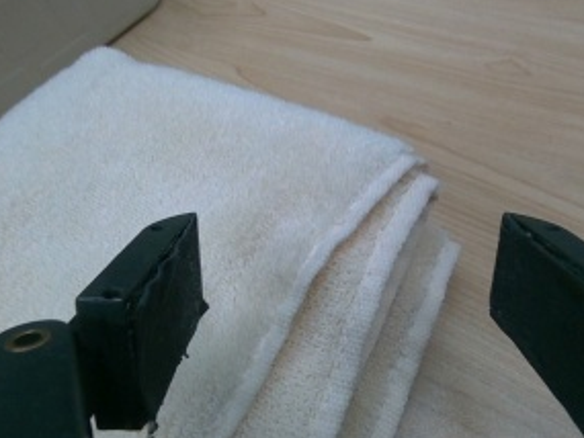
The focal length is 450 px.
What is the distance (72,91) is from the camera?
0.159 m

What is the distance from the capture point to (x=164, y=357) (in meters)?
0.077

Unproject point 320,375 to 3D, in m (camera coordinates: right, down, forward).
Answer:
(0.007, 0.037, 0.105)

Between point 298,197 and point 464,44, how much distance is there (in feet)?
0.515

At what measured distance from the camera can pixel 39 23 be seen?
0.234 m

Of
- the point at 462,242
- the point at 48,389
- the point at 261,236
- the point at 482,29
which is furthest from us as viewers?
the point at 482,29

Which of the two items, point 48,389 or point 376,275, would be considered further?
point 376,275

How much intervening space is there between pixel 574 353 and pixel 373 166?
0.066 meters

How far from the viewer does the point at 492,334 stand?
14.2 cm

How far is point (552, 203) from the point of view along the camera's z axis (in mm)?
165

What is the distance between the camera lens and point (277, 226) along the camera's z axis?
122mm

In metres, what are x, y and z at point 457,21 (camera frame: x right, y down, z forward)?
(0.090, -0.107, 0.235)

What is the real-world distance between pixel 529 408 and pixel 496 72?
6.00 inches

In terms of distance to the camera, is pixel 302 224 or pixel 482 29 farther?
pixel 482 29

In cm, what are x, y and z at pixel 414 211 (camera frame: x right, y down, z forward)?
(3.3, -0.2, 11.7)

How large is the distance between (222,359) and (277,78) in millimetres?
164

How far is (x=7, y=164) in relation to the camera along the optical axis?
14.6cm

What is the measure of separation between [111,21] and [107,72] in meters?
0.130

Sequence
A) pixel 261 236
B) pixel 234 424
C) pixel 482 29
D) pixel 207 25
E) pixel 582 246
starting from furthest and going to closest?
1. pixel 207 25
2. pixel 482 29
3. pixel 261 236
4. pixel 234 424
5. pixel 582 246

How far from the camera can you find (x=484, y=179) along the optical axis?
0.577ft

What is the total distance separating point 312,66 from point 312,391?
0.177 m

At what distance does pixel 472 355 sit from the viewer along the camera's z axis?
14.0 cm

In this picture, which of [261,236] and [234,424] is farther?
[261,236]
